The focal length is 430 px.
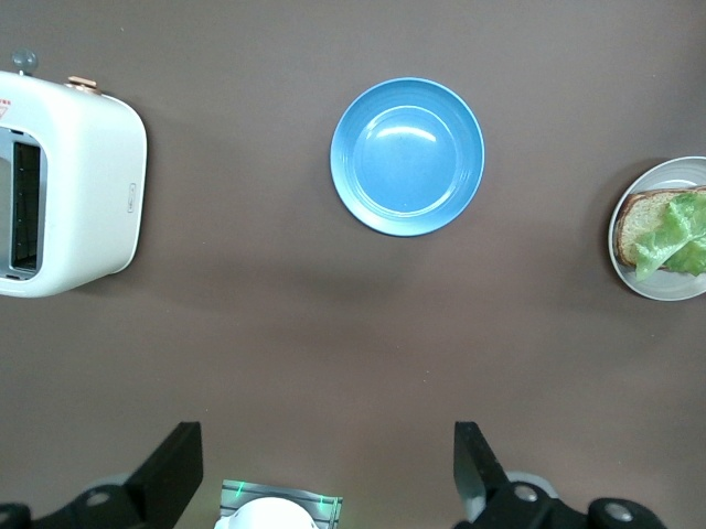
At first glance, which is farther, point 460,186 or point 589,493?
point 589,493

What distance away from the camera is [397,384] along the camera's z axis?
0.652 meters

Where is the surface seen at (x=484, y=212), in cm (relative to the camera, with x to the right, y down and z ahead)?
(17.8, -8.0, 59.4)

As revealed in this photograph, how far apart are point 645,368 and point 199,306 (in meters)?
0.681

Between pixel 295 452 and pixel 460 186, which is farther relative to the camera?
pixel 295 452

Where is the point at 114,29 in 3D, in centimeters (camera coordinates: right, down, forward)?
(-30.7, -30.4, 53.5)

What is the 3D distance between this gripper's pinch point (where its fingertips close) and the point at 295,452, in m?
0.569

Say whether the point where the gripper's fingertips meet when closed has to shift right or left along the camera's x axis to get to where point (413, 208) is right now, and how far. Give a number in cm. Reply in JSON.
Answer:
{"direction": "right", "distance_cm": 8.7}

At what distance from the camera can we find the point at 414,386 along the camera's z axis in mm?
653

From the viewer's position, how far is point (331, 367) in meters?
0.645

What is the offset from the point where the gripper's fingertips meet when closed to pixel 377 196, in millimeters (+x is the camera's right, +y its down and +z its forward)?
(39, -161, 418)

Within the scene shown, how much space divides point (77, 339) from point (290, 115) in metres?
0.455

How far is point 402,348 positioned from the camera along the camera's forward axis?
25.17 inches

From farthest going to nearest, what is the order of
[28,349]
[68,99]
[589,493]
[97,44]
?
[589,493]
[28,349]
[97,44]
[68,99]

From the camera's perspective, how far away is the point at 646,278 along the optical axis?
0.604 metres

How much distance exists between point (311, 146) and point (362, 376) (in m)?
0.344

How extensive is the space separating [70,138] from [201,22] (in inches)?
9.24

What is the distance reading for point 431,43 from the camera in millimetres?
544

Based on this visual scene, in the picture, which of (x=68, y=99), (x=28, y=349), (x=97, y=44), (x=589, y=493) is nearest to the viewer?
(x=68, y=99)

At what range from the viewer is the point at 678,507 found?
0.707 meters

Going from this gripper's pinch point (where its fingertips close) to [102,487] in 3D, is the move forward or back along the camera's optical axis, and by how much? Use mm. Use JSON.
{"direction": "back", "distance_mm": 57}

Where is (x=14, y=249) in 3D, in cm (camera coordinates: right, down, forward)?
(-35.8, -2.1, 44.3)

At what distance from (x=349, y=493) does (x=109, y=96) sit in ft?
2.245

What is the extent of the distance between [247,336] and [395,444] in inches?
11.38

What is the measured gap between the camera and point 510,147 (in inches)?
22.61

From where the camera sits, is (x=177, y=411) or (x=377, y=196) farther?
(x=177, y=411)

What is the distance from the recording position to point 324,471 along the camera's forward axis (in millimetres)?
686
